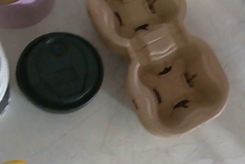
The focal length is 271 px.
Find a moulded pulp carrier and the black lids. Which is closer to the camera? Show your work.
Moulded pulp carrier: pixel (156, 45), depth ~ 30.7 cm
Black lids: pixel (58, 71), depth ~ 27.8 cm
Compare the depths: 27.8 < 30.7
Closer to the camera: black lids
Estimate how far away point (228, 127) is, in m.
0.411
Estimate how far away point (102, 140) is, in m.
0.341
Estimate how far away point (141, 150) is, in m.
0.354
